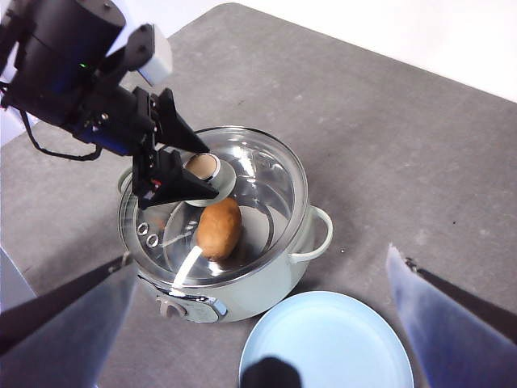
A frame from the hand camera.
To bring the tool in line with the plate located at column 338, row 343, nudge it right.
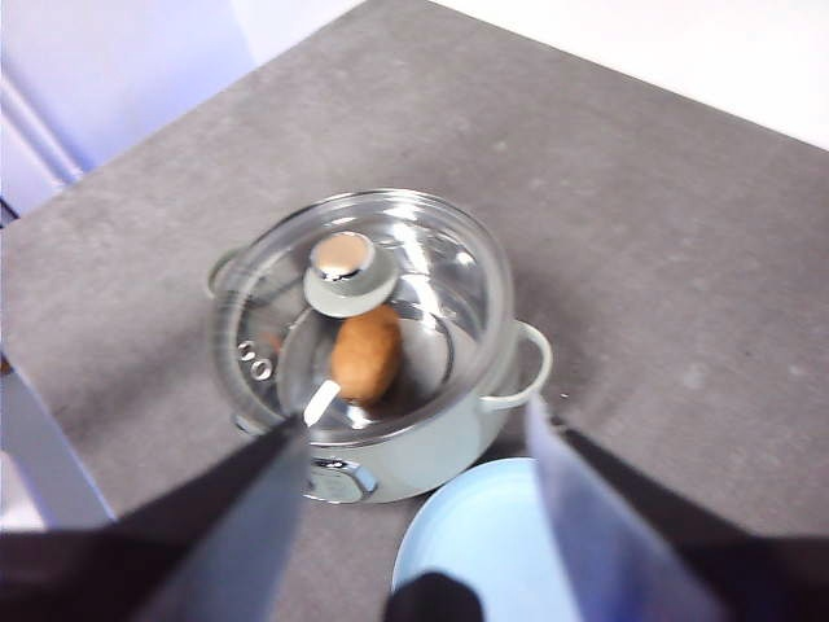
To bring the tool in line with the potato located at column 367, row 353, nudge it left.
